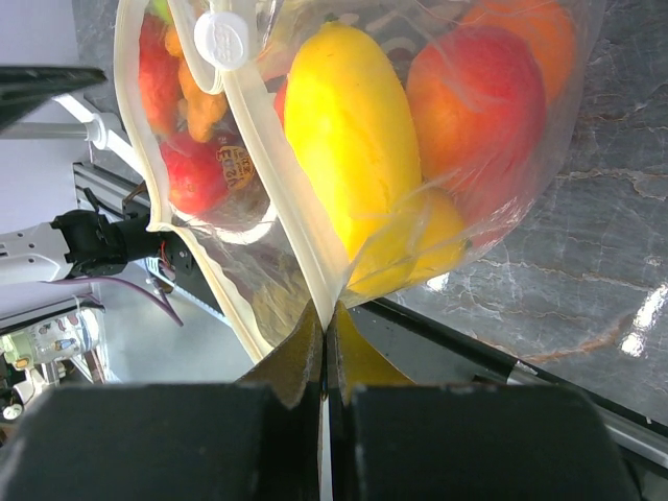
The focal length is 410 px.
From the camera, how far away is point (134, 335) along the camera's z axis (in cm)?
81.0

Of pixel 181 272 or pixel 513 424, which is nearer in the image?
pixel 513 424

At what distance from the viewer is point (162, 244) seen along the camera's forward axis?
2.043 ft

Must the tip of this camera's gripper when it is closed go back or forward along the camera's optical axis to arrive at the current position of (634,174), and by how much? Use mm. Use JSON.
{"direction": "forward", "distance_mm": 103}

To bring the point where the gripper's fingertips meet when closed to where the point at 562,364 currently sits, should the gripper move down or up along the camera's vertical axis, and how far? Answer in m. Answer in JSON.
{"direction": "down", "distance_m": 0.065}

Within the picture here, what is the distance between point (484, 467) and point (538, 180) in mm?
294

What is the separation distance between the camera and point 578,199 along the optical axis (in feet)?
0.901

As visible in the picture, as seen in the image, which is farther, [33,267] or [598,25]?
[33,267]

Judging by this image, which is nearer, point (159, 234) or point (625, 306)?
point (625, 306)

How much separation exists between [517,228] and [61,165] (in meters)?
0.831

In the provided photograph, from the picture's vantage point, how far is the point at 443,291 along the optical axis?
1.170ft

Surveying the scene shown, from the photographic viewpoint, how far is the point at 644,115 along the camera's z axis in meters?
0.243

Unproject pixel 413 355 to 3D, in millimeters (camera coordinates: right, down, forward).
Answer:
(78, 99, 391)

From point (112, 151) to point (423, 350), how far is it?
0.604 metres

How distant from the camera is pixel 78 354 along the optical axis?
3.085 feet

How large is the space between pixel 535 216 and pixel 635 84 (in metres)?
0.097

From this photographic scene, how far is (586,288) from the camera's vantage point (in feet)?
0.935

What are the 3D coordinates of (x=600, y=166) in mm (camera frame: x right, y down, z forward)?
(174, -55, 262)

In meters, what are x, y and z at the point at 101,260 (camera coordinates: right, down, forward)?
(-0.304, 0.011, 0.535)

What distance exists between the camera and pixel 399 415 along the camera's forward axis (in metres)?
0.032

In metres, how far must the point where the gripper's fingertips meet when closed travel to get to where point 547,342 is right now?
0.238

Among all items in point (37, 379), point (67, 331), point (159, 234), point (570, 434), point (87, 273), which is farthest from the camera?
point (37, 379)

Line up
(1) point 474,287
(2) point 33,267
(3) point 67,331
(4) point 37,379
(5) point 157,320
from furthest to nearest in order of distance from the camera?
(4) point 37,379 > (3) point 67,331 > (5) point 157,320 > (2) point 33,267 > (1) point 474,287

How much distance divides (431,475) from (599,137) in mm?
296

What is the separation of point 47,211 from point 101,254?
0.372 m

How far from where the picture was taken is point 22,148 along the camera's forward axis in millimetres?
725

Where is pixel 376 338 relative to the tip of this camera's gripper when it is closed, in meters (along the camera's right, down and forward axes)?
(0.047, 0.068, 0.267)
